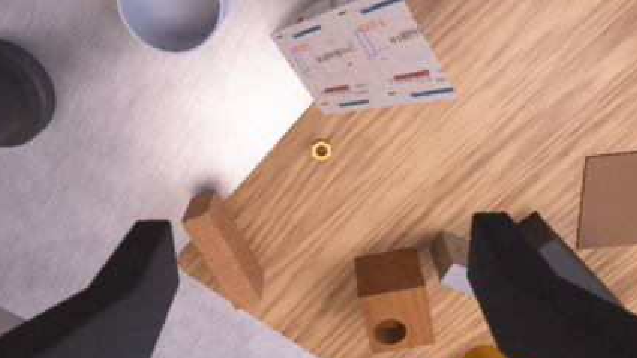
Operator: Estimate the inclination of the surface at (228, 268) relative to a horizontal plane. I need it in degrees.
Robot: 1
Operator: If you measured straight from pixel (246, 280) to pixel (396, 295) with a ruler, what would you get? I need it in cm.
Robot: 13.5
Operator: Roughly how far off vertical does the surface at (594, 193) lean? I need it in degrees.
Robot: 90
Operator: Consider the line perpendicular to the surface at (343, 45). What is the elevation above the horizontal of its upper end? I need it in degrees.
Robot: 40
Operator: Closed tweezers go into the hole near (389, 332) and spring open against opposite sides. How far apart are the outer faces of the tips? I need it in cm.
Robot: 3.0
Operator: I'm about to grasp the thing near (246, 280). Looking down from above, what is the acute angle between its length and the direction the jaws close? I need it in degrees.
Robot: 68
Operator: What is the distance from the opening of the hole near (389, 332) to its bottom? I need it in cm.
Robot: 2.2
